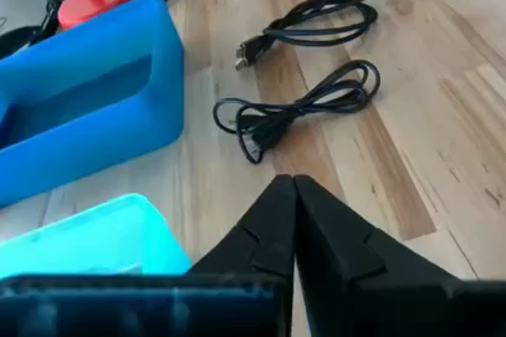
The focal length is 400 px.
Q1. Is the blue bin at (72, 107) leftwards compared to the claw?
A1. Yes

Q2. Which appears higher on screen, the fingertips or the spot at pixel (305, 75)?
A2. The spot at pixel (305, 75)

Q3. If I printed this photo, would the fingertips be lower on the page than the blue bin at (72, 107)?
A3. Yes

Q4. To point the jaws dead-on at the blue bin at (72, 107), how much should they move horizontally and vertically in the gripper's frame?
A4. 23.7 cm left, 8.2 cm down

